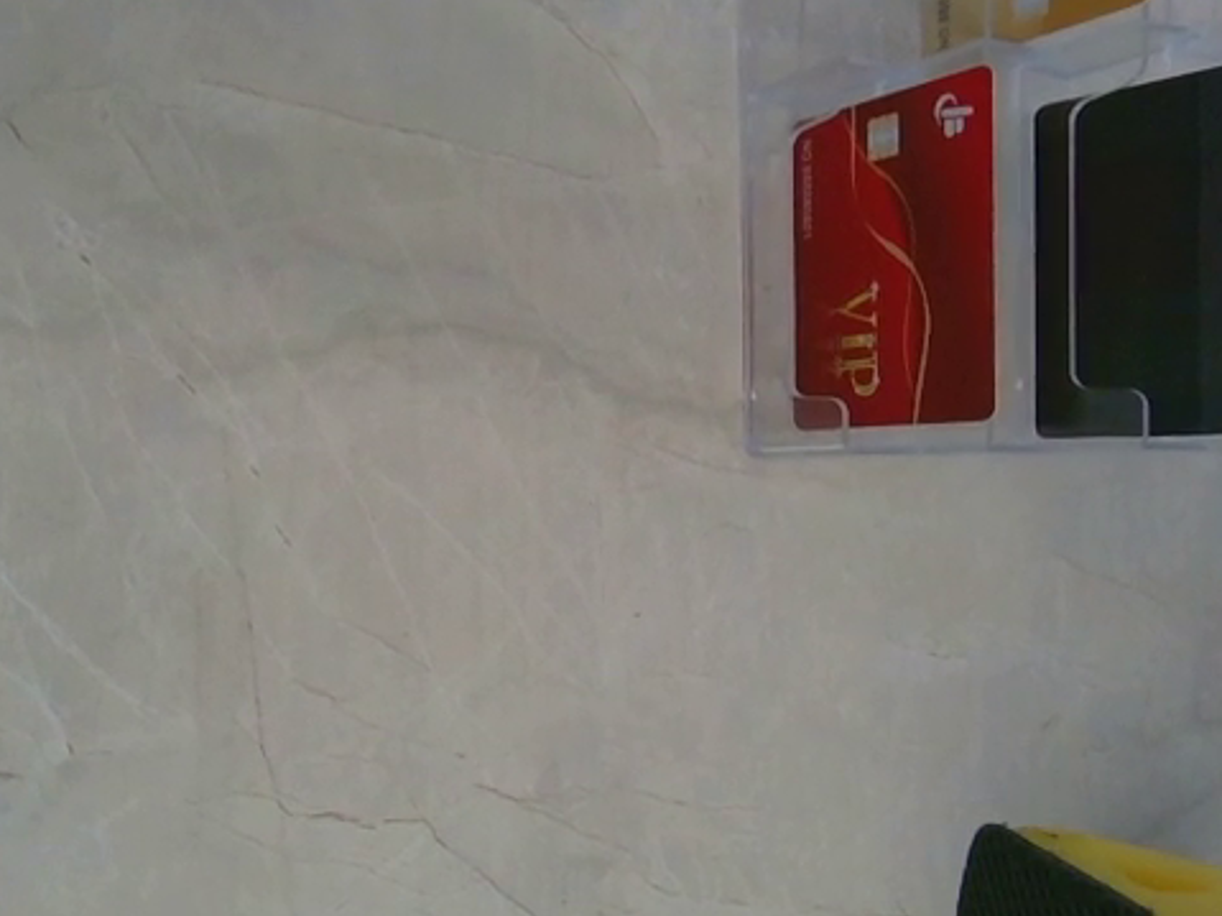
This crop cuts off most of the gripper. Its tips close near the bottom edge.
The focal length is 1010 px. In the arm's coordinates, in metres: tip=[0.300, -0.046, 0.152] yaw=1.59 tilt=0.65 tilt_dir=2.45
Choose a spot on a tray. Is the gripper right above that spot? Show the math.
Tray: pixel (1014, 241)
Spot straight below the gripper: (187, 679)
Offset right in the picture ≈ 0.188 m
Offset up in the picture ≈ 0.101 m
Picture right, in the arm's axes = (cos(yaw), sin(yaw)) = (cos(1.59), sin(1.59)) = (-0.019, 1.000)
Picture up, in the arm's axes = (-sin(yaw), cos(yaw)) = (-1.000, -0.019)
Move = offset right × picture right + offset up × picture up = 0.188 × (-0.019, 1.000) + 0.101 × (-1.000, -0.019) = (-0.105, 0.186) m
Goal = tip + move = (0.300, -0.046) + (-0.105, 0.186) = (0.195, 0.140) m
Length of the move = √((-0.105)² + 0.186²) = 0.214 m
Lined up (within 0.02 m)? 0.214 ≥ 0.02, so no
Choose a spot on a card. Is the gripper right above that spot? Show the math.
Card: pixel (896, 281)
Spot straight below the gripper: (187, 679)
Offset right in the picture ≈ 0.171 m
Offset up in the picture ≈ 0.094 m
Picture right, in the arm's axes = (cos(yaw), sin(yaw)) = (cos(1.59), sin(1.59)) = (-0.019, 1.000)
Picture up, in the arm's axes = (-sin(yaw), cos(yaw)) = (-1.000, -0.019)
Move = offset right × picture right + offset up × picture up = 0.171 × (-0.019, 1.000) + 0.094 × (-1.000, -0.019) = (-0.097, 0.169) m
Goal = tip + move = (0.300, -0.046) + (-0.097, 0.169) = (0.203, 0.123) m
Length of the move = √((-0.097)² + 0.169²) = 0.195 m
Lined up (within 0.02 m)? 0.195 ≥ 0.02, so no
